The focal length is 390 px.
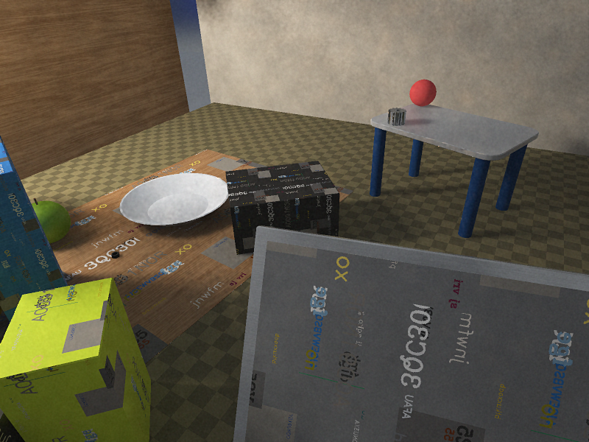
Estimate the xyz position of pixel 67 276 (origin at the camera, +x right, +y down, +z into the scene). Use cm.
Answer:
(-29.9, 7.3, 51.5)

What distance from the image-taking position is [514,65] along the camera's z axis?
77.2cm

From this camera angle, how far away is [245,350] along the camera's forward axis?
0.275 meters

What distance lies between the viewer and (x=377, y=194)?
668mm

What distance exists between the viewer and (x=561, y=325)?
22.0cm

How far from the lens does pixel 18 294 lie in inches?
13.91

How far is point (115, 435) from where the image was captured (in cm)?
28.4

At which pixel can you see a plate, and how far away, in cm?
(174, 199), 67.7 cm

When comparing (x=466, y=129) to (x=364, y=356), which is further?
(x=466, y=129)

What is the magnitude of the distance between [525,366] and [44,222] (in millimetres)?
586

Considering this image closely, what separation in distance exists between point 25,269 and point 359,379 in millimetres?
303

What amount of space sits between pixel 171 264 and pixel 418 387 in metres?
0.380

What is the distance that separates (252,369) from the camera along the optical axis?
0.274m

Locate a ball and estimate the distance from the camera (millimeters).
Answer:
(422,93), 636 millimeters

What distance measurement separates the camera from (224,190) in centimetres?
66.0

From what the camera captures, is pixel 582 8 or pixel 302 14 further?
pixel 302 14

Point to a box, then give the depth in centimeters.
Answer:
(282, 201), 51.3 centimeters

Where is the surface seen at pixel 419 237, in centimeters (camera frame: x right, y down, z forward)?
(18.0, 2.4, 56.5)

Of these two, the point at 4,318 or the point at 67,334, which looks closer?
the point at 67,334

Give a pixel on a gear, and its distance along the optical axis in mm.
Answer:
(396, 116), 580 mm

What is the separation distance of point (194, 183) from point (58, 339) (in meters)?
0.472
